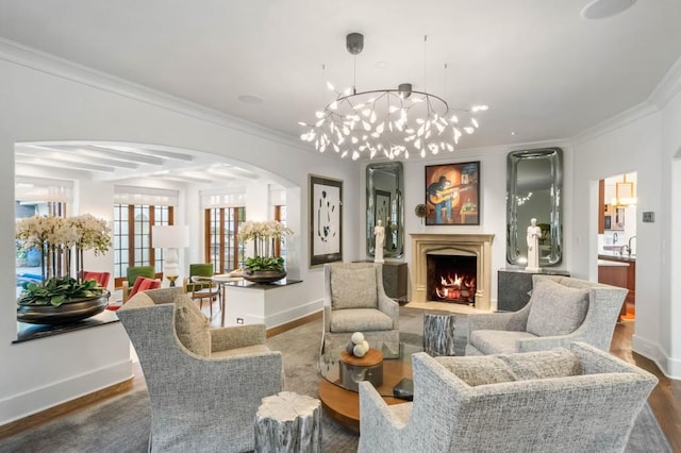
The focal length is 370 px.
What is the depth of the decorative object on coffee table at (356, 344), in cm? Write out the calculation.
Edges: (362, 333), (351, 355)
Physical size ≈ 19.8 cm
Size in the image = √((362 − 351)² + (355 − 333)²) = 25 px
Distance from the camera = focal length × physical size ÷ size in the image = 370 × 19.8 ÷ 25 = 293.0 cm
